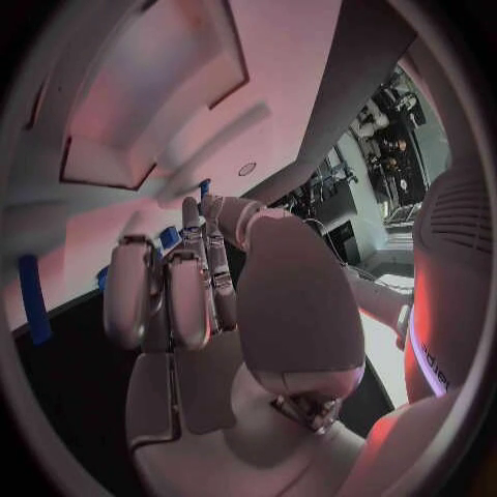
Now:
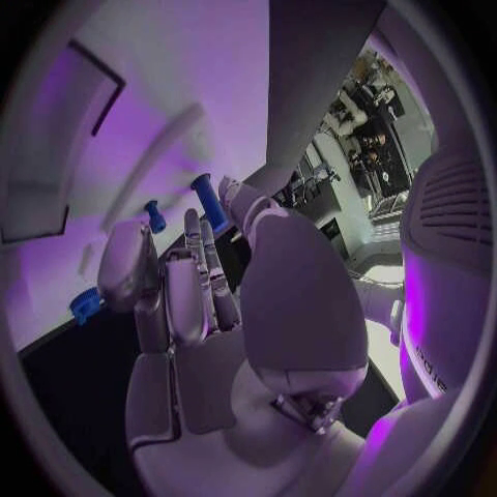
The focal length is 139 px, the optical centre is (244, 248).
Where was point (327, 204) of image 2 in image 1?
[343, 205]
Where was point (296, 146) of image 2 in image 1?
[324, 146]
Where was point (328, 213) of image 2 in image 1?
[344, 214]
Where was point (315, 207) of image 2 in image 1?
[331, 207]
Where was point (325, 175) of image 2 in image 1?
[343, 175]
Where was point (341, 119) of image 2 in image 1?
[361, 120]
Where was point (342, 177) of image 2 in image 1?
[359, 179]
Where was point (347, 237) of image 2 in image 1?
[360, 241]
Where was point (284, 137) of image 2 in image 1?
[315, 138]
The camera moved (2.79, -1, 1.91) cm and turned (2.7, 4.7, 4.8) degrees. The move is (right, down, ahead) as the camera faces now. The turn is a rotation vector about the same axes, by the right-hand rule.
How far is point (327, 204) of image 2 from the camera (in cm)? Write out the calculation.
Match in image 1: (343, 205)
Lens distortion: too large to triangulate
Estimated depth ≈ 129.6 cm
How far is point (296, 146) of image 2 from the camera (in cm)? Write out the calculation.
Match in image 1: (324, 146)
Lens distortion: too large to triangulate
Estimated depth ≈ 22.8 cm
